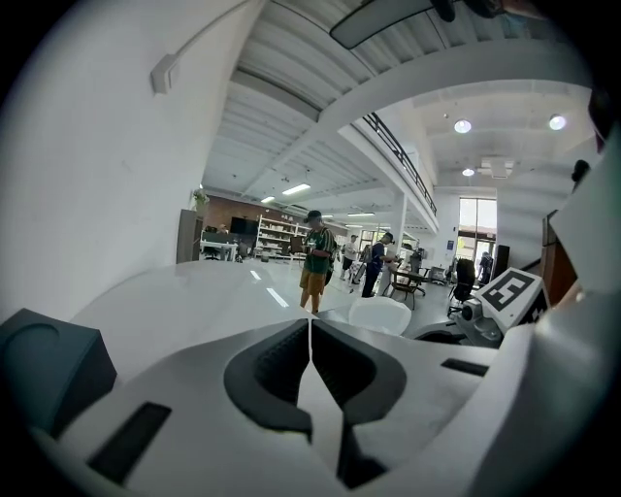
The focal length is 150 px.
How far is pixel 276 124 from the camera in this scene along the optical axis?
72.04 inches

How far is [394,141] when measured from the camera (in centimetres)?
276.8

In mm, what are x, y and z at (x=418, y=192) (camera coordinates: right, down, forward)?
(2995, -1544, 3348)

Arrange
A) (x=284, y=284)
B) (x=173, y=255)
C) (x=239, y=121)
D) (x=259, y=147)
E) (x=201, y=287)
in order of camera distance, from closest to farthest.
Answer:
1. (x=201, y=287)
2. (x=173, y=255)
3. (x=239, y=121)
4. (x=259, y=147)
5. (x=284, y=284)

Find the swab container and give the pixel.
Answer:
[380,313]

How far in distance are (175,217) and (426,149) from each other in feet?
21.840

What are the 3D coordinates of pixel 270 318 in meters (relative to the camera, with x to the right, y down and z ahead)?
(-0.095, 0.170, 0.329)

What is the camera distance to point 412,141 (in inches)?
129.68

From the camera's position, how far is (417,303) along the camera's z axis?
270.4 cm

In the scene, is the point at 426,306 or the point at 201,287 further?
the point at 426,306

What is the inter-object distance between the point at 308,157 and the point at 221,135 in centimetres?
171.0

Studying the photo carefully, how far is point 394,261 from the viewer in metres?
2.855

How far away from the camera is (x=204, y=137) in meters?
1.026

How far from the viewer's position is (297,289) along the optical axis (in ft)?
10.747

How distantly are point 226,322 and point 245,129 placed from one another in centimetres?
286.8

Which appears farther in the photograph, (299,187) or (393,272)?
(299,187)

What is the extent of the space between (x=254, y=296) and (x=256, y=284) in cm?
11.2

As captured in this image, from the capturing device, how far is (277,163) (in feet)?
9.145
